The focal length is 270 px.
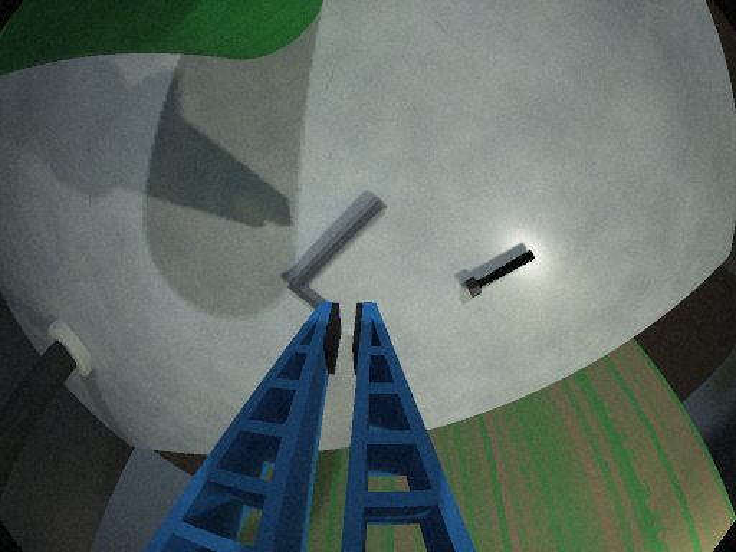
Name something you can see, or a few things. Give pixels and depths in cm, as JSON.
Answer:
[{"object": "bolt", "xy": [498, 273], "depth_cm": 13.0}, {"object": "hex key", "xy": [334, 249], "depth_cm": 12.8}]

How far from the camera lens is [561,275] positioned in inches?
5.34

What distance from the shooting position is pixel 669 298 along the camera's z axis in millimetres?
140

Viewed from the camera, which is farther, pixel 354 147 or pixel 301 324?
pixel 301 324

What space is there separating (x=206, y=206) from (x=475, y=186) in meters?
0.136

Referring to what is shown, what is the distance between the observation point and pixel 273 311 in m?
0.156

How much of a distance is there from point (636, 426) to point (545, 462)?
191mm

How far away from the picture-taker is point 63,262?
149mm

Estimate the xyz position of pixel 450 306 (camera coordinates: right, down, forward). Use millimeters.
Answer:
(47, 17, 149)

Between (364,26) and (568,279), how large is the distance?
17.3 centimetres

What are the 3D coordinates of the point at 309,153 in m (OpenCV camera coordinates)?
(-0.026, -0.055, 0.112)

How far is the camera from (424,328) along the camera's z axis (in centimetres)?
15.8

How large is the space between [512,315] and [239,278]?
0.164m

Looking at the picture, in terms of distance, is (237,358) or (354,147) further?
(237,358)

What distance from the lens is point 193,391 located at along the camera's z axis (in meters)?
0.214

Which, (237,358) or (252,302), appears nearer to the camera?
(252,302)

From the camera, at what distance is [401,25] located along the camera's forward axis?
8.1 cm

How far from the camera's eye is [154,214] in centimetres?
12.7
